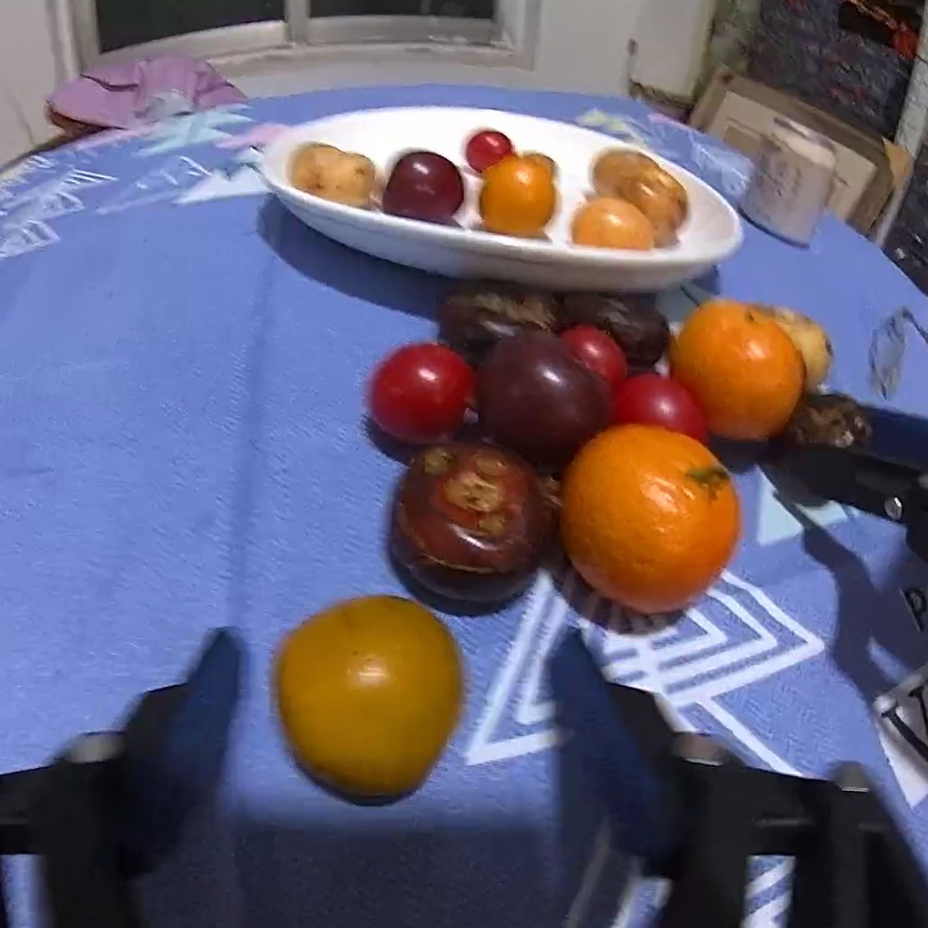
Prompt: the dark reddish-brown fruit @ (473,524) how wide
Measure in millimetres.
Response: approximately 38 mm

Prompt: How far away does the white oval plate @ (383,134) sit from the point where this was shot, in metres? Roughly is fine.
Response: approximately 0.31 m

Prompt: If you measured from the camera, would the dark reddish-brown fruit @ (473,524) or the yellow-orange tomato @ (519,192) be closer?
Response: the dark reddish-brown fruit

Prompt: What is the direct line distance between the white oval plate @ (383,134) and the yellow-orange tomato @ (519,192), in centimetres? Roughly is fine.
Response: approximately 16 cm

